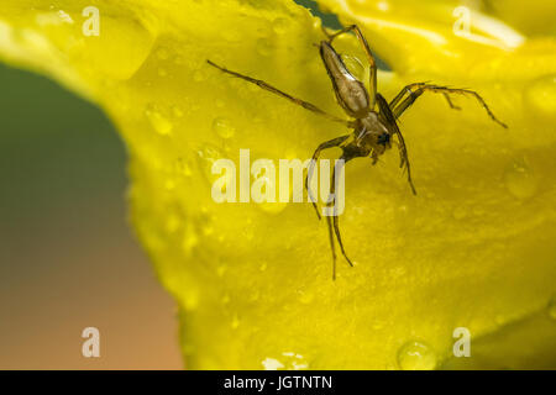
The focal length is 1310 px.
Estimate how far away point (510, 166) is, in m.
0.074
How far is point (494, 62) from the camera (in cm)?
7.6
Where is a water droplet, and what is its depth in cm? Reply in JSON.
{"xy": [417, 357], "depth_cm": 7.2}
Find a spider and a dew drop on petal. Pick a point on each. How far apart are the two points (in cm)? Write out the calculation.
Spider: pixel (365, 119), depth ≈ 8.6 cm
Dew drop on petal: pixel (520, 179), depth ≈ 7.4 cm
Difference across the image ≈ 0.9 cm
Depth difference = 8.6 − 7.4 = 1.2 cm
Straight-line distance = √(difference across the image² + depth difference²) = √(0.9² + 1.2²) = 1.5 cm
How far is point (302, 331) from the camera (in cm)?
7.1
